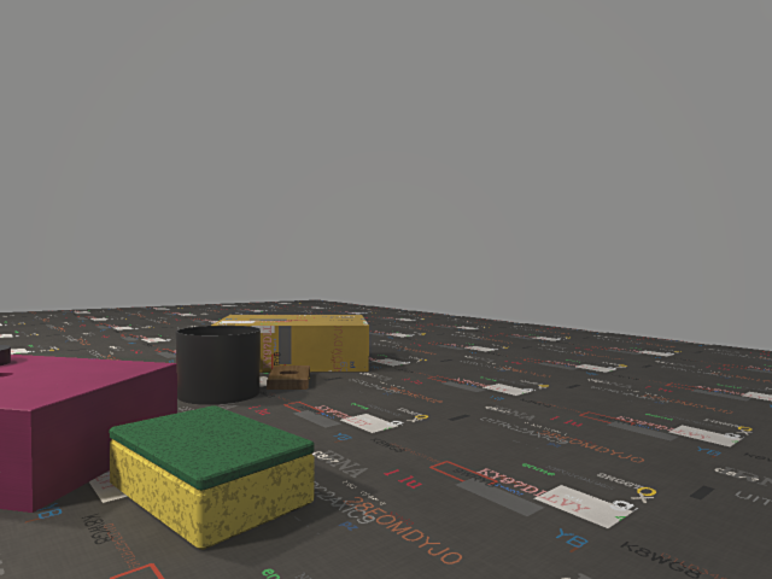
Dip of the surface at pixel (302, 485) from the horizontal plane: 90 deg
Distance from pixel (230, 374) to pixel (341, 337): 17 cm
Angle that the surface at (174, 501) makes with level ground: 90 deg
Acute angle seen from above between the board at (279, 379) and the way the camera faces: 6 deg
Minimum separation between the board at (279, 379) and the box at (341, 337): 1 cm
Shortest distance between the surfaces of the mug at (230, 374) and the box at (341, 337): 2 cm
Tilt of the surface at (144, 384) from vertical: 0 deg
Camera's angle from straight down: 87 deg
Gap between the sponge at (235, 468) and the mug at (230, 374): 13 cm
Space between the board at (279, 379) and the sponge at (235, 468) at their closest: 18 cm
